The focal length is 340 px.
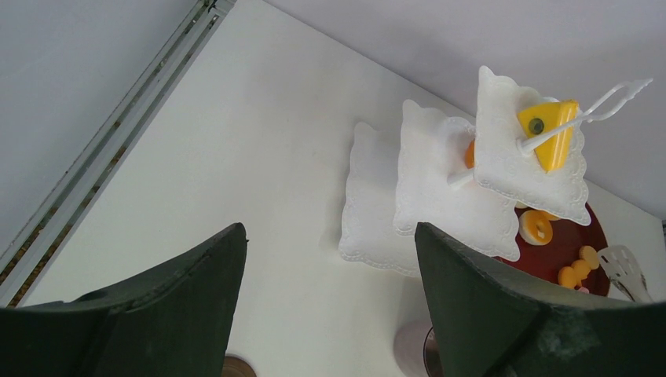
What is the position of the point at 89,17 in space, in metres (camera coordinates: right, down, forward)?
(-0.288, -0.202, 0.391)

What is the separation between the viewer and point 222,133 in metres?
0.52

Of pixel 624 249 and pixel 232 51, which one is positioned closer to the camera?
pixel 232 51

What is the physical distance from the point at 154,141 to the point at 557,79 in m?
0.68

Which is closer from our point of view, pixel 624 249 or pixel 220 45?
pixel 220 45

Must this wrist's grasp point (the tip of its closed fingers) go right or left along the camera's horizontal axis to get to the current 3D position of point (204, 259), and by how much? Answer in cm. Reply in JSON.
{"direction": "left", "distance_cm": 3.8}

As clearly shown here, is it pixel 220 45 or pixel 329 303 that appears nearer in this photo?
pixel 329 303

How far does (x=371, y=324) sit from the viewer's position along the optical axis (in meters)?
0.50

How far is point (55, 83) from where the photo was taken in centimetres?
38.6

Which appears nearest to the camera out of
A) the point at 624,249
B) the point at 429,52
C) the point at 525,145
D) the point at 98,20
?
the point at 525,145

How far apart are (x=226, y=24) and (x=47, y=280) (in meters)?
0.47

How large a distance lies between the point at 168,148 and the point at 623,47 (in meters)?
0.71

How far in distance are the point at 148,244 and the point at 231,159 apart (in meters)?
0.16

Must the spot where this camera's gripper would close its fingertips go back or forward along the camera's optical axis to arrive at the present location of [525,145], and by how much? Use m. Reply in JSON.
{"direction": "forward", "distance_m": 0.206}

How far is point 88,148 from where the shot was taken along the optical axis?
1.605 ft

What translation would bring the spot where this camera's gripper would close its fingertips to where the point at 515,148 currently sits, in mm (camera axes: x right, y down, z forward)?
(195, -61, 209)

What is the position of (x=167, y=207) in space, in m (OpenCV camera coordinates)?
(-0.228, 0.025, 0.459)

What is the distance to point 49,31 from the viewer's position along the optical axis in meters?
0.35

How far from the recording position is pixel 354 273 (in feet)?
1.70

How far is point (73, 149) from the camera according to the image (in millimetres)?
467

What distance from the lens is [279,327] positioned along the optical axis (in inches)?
17.98

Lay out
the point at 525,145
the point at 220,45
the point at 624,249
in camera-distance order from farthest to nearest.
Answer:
the point at 624,249 > the point at 220,45 > the point at 525,145

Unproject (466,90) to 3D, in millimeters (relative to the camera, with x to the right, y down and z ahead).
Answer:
(267, -200, 678)

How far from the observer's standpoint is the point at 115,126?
51.0 cm

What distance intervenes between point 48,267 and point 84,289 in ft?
0.16

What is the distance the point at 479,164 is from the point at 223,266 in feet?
0.92

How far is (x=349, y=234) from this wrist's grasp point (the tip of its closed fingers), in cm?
38.0
